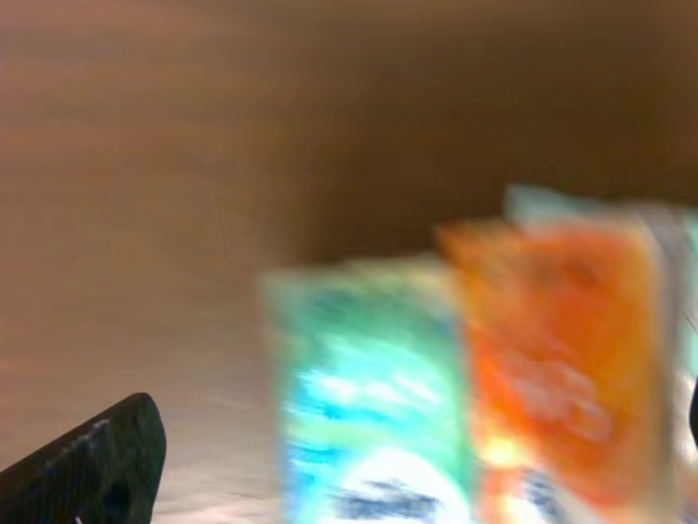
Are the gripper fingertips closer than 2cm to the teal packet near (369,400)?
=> No
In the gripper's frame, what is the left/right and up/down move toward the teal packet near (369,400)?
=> Left 1.2cm, then down 3.1cm
